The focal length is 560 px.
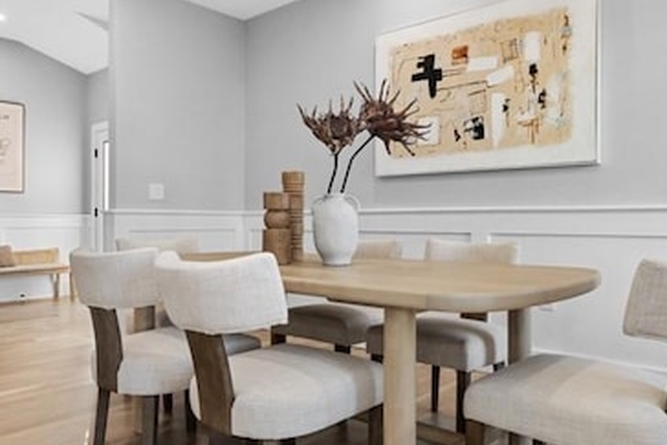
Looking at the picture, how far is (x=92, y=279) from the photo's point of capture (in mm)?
1809

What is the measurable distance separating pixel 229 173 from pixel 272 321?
3.41 m

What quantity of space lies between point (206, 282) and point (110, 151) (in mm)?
3050

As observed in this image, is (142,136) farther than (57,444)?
Yes

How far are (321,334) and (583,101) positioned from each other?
5.80 ft

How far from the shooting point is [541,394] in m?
1.38

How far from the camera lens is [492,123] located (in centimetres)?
315

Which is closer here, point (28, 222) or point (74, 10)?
point (74, 10)

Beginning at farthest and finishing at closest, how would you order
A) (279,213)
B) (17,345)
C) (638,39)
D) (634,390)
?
1. (17,345)
2. (638,39)
3. (279,213)
4. (634,390)

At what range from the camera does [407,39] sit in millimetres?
3562

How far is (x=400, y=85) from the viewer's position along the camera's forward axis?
11.8 ft

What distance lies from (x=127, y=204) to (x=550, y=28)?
3.00 m

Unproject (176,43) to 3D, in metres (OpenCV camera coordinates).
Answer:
(-1.20, -1.38, 4.31)

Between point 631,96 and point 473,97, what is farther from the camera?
point 473,97

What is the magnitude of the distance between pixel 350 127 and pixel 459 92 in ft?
5.11

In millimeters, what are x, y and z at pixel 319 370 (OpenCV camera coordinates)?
(-36, 412, 1566)

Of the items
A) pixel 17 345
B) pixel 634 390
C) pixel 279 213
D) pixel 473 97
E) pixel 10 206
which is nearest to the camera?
pixel 634 390

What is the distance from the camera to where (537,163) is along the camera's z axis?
2.98m

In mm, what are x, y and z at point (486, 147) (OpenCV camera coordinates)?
(885, -435, 3190)

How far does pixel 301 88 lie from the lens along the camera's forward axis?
4298 millimetres

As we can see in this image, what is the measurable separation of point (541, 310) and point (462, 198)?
79 cm

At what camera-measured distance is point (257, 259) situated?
4.53 ft

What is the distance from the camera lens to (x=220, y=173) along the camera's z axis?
463cm
